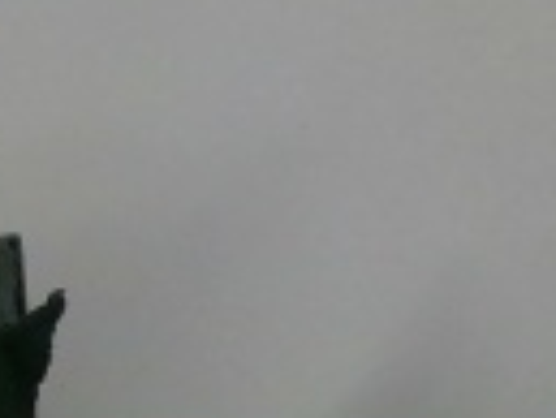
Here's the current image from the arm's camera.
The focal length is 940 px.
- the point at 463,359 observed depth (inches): 7.6
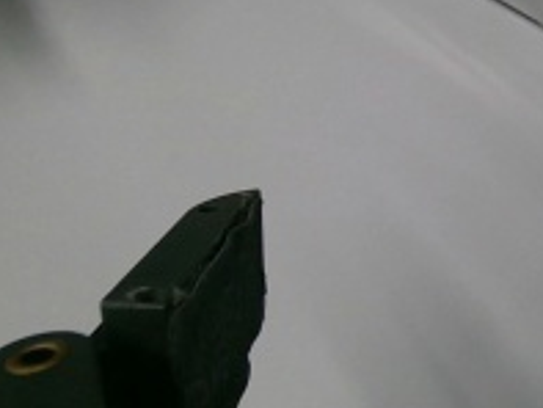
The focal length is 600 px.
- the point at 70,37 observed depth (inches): 13.8
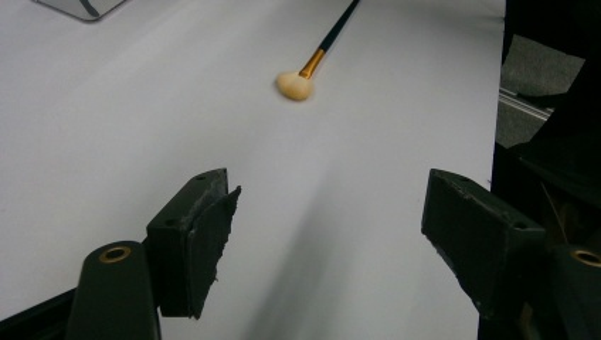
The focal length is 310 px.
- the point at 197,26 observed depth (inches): 9.6
